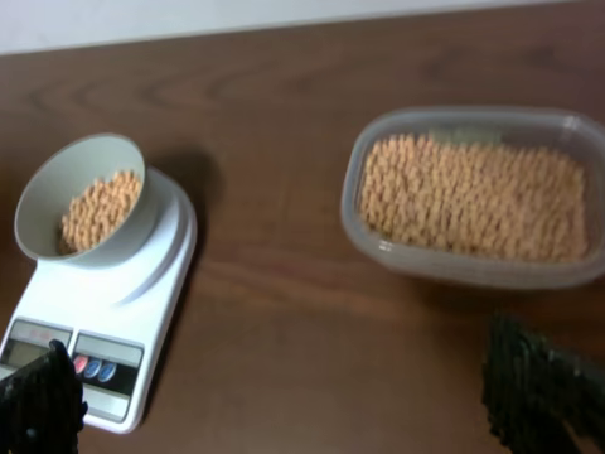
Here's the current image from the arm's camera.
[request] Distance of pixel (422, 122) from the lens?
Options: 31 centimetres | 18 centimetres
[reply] 31 centimetres
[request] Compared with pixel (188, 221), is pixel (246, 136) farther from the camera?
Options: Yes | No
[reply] Yes
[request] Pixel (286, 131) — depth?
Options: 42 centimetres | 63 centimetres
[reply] 42 centimetres
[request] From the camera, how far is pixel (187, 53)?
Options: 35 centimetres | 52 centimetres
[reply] 52 centimetres
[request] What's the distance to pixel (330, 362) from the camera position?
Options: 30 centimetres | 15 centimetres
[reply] 30 centimetres
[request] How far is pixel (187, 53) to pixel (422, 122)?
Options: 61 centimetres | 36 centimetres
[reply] 36 centimetres
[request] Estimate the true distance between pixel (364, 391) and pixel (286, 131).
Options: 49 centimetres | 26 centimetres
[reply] 26 centimetres
